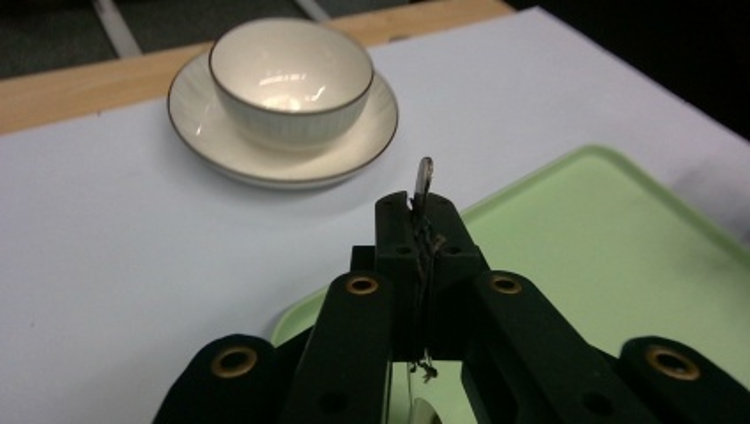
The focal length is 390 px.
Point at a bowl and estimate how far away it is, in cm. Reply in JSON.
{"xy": [292, 73], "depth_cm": 31.4}
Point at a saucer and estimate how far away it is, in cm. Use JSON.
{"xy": [319, 166], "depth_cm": 30.4}
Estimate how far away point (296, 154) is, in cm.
30.6
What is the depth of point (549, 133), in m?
0.401
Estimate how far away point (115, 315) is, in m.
0.220
